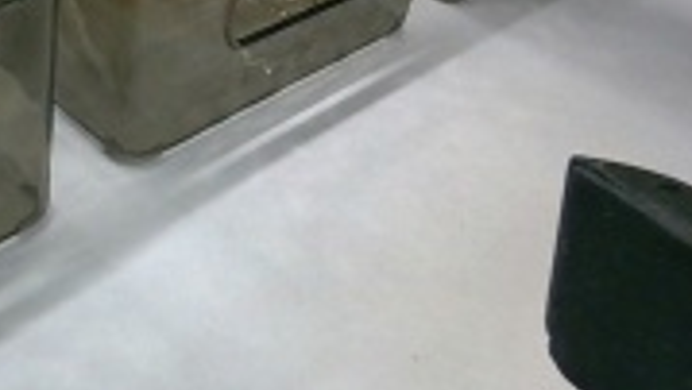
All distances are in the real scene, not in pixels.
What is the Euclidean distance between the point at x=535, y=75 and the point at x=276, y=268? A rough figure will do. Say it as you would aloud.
One hundred fifty-eight millimetres.
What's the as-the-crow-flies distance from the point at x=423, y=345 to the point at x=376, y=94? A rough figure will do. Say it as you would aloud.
One hundred eleven millimetres.
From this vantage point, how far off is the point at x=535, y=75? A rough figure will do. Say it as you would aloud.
Three hundred forty-five millimetres.
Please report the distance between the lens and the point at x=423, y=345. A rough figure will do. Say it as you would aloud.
Two hundred twenty-nine millimetres.
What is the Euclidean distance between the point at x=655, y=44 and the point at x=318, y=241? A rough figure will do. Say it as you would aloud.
Two hundred eleven millimetres.
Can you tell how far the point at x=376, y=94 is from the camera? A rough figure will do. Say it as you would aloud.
Three hundred ten millimetres.
